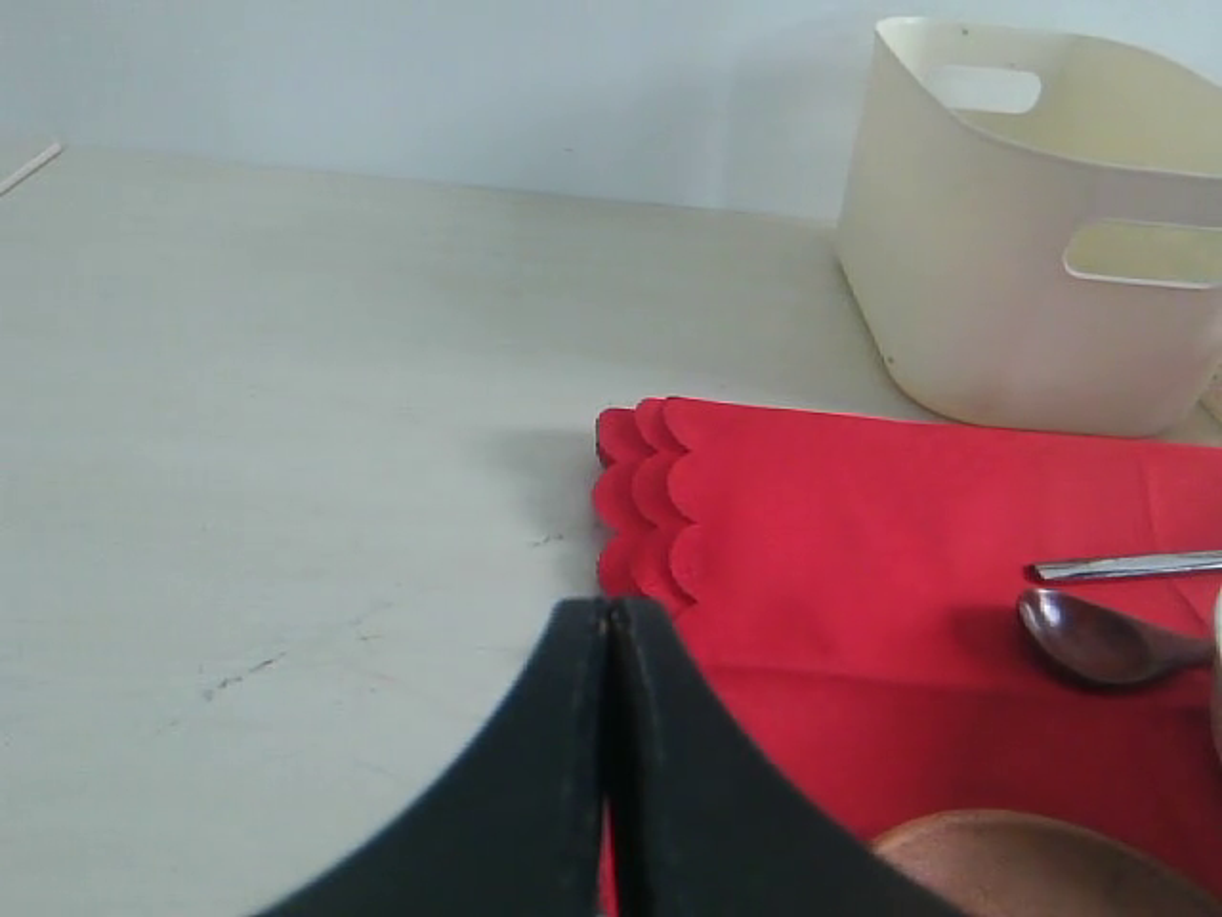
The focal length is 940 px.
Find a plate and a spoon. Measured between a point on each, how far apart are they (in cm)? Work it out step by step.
Plate: pixel (999, 864), depth ≈ 27.7 cm
Spoon: pixel (1110, 648), depth ≈ 34.7 cm
Difference in the image plane ≈ 8.3 cm
Depth difference = 34.7 - 27.7 = 7.0 cm
Straight-line distance = √(difference in the image plane² + depth difference²) = √(8.3² + 7.0²) = 10.9 cm
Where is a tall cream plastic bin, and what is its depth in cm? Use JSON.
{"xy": [1028, 247], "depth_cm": 40.9}
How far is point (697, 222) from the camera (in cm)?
65.9
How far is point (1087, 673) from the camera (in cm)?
33.6
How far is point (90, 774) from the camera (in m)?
0.28
